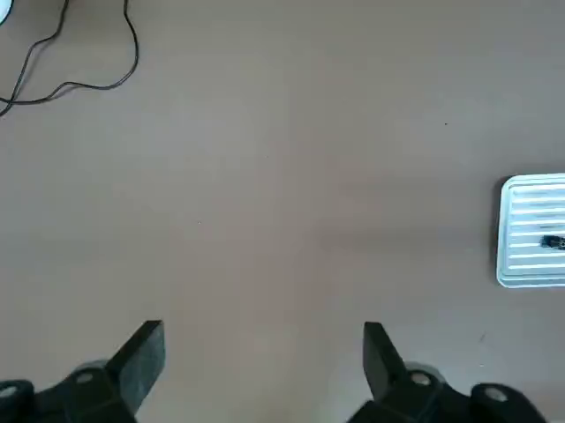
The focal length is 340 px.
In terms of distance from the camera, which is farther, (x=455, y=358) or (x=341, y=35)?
(x=455, y=358)

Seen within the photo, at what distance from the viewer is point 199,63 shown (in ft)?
1.843

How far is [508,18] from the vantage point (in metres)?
0.534

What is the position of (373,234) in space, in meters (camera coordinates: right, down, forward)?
(0.158, 0.032, 0.602)

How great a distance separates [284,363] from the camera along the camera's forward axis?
651 millimetres

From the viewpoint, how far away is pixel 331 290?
24.51 inches

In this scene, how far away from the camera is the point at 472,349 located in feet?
2.079

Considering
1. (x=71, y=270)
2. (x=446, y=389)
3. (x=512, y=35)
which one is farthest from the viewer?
(x=71, y=270)

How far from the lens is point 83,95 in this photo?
0.577 m

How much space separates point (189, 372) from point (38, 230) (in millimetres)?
386

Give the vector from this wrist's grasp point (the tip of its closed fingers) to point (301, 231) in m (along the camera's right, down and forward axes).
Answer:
(0.039, -0.024, 0.449)

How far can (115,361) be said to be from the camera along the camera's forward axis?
108 millimetres

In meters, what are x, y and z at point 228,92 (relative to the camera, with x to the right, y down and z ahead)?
(-0.093, -0.206, 0.568)

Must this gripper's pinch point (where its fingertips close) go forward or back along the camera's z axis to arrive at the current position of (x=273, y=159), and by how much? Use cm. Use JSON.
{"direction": "forward", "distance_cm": 42.9}

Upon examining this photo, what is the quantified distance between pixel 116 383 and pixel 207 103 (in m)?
0.532

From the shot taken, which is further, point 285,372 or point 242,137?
point 285,372

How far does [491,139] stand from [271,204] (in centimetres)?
38.5

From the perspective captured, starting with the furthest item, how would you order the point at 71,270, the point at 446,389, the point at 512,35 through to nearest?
the point at 71,270, the point at 512,35, the point at 446,389

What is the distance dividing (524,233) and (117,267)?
2.394ft

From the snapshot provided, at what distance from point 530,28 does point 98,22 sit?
0.693m

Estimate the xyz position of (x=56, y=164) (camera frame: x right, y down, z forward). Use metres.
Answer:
(-0.400, -0.092, 0.598)

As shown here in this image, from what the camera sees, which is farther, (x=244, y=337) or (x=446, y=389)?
(x=244, y=337)

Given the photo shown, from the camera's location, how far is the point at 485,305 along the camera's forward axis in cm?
61.8

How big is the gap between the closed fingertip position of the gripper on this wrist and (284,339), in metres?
0.519

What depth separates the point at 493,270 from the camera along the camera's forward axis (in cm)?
60.7

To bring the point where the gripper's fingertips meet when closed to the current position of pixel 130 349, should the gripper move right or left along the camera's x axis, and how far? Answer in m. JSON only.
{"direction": "left", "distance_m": 0.043}

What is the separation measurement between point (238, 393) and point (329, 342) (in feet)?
0.681
